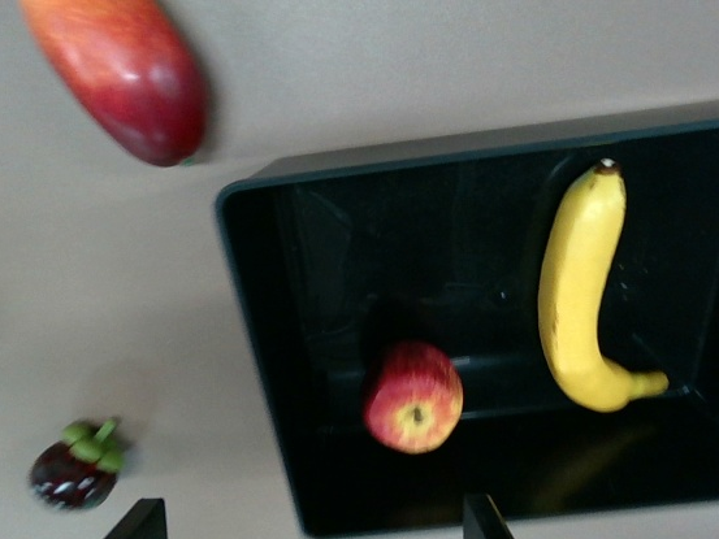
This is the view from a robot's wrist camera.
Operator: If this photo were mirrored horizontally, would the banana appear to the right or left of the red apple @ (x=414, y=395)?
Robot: left
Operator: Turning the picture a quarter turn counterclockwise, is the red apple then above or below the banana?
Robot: below
